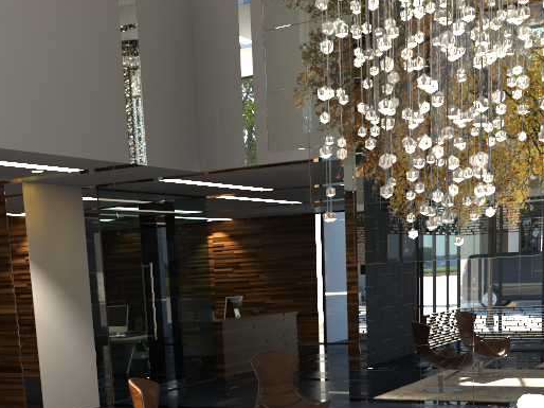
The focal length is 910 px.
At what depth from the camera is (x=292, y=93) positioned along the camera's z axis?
31.3ft

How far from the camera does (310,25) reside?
9.49m

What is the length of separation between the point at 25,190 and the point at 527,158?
226 inches

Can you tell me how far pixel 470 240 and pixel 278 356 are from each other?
203 cm

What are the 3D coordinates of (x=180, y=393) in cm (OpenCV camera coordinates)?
(-129, 260, 1276)

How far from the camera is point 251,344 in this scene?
15.4 metres

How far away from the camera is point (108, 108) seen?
31.8 ft

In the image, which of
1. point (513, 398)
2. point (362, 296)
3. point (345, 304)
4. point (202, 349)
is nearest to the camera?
point (513, 398)

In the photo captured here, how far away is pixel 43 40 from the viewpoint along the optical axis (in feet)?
29.4

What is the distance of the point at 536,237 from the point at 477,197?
6207 mm

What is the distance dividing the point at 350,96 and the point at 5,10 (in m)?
3.18

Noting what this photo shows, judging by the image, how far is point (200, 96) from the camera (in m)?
11.2

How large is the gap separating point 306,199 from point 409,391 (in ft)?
23.0

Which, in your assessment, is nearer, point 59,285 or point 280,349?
point 59,285

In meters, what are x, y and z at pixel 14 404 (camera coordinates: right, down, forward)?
(-3.09, 2.30, 10.64)

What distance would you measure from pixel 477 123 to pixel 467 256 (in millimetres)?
5428

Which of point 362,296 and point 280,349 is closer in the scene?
point 362,296

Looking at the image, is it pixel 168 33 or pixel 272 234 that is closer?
pixel 168 33

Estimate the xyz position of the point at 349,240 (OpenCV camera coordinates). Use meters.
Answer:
(0.84, 0.39, 10.19)

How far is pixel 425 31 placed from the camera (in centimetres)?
895

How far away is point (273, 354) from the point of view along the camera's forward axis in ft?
27.6

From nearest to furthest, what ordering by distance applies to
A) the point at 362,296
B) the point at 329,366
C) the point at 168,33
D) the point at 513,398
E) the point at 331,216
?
the point at 331,216 → the point at 513,398 → the point at 362,296 → the point at 168,33 → the point at 329,366

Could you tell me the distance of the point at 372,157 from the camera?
912 cm
